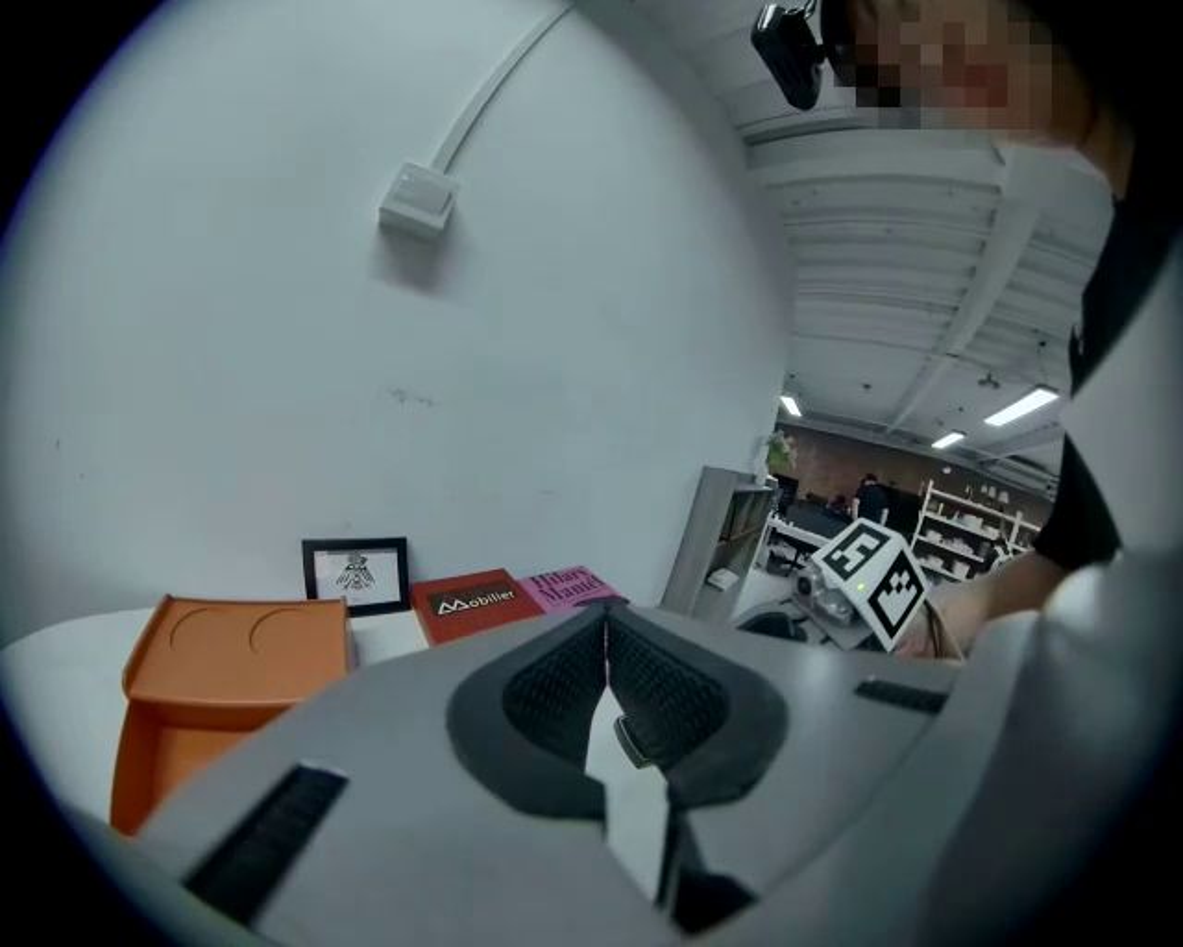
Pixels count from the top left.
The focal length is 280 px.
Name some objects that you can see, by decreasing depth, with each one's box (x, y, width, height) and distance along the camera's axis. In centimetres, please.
pink book: [519, 566, 100, 46]; 48.9 cm
red book: [410, 570, 133, 76]; 35.3 cm

